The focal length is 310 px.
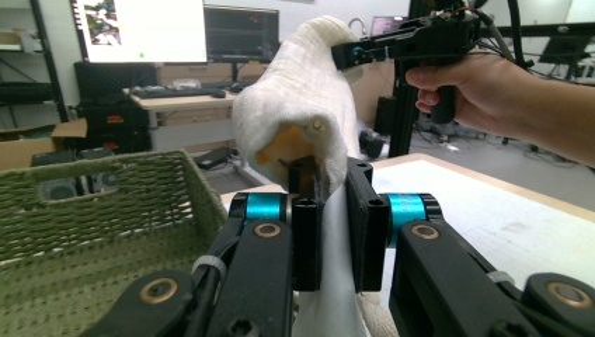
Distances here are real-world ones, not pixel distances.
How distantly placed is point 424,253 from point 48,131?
2.894 metres

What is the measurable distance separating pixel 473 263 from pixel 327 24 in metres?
0.300

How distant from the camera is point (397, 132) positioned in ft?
5.555

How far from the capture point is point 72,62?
2504 millimetres

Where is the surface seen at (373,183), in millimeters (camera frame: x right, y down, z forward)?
(160, 31, 641)

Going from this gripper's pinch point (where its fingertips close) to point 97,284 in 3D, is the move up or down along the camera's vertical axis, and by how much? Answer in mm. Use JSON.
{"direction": "down", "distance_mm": 123}

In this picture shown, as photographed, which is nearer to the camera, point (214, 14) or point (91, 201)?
point (91, 201)

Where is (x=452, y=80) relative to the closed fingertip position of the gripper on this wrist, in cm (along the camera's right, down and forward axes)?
(14.0, -9.3, 18.0)

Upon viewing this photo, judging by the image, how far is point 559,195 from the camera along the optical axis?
2211mm

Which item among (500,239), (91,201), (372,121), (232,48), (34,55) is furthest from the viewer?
(372,121)

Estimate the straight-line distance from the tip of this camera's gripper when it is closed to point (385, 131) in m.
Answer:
3.411

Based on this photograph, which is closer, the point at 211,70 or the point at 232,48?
the point at 232,48

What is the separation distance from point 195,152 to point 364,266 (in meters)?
2.809

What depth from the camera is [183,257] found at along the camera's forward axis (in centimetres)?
38.6

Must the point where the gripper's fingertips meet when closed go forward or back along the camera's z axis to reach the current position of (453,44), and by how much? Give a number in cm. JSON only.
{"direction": "forward", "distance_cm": 16.3}

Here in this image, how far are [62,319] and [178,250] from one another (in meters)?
0.132

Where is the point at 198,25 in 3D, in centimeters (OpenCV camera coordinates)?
(-54.9, -78.9, 167.6)

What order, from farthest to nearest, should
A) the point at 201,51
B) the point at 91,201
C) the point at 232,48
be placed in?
1. the point at 232,48
2. the point at 201,51
3. the point at 91,201

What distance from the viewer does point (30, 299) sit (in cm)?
31.8

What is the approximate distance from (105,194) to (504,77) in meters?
0.469

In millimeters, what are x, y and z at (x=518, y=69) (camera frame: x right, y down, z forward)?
(200, -90, 274)

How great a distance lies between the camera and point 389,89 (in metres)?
3.657

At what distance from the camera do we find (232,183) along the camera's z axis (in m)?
2.175

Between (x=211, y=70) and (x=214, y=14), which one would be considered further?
(x=211, y=70)

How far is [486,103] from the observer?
11.44 inches

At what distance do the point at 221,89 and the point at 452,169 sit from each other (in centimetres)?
147.0

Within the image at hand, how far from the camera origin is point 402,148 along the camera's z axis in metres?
1.702
